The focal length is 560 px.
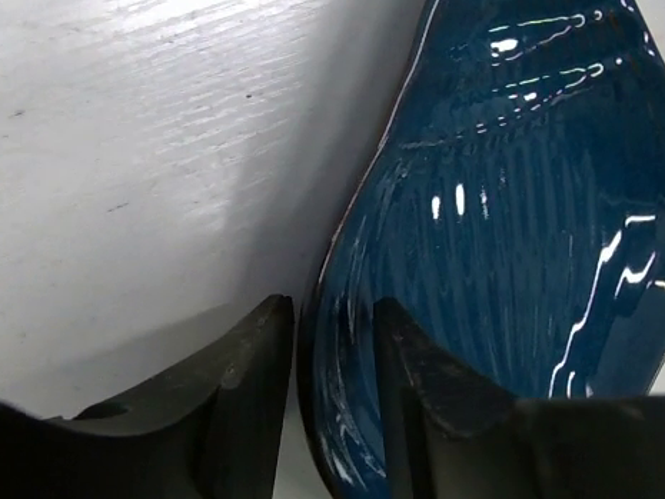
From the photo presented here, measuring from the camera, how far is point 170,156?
0.422 ft

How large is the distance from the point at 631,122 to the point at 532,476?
0.580 feet

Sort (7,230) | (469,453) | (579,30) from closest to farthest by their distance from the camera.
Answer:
(469,453) → (7,230) → (579,30)

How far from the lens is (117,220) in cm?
12.6

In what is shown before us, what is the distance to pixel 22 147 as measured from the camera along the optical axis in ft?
0.38

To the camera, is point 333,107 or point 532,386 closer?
point 333,107

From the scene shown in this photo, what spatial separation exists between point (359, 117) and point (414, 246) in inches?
1.50

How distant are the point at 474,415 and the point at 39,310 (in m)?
0.10

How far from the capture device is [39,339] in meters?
0.12

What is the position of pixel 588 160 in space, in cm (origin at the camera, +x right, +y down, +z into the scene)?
(8.1, -2.8, 17.4)

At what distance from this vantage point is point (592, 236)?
18.2 centimetres

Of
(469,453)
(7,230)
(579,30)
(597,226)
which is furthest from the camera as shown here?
(597,226)

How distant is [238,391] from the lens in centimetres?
9.2

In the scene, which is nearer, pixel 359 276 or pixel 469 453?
pixel 469 453

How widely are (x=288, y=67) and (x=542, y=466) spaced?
0.405 ft

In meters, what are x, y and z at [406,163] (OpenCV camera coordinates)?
(0.020, -0.023, 0.149)

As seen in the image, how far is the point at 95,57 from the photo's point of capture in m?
0.12

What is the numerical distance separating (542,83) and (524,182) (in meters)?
0.03

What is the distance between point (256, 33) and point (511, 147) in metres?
0.08

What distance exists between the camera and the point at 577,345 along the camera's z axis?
0.613 feet

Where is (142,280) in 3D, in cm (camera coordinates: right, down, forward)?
(-4.4, 0.7, 13.1)

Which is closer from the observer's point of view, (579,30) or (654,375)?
(579,30)

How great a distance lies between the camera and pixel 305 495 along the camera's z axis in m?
0.17
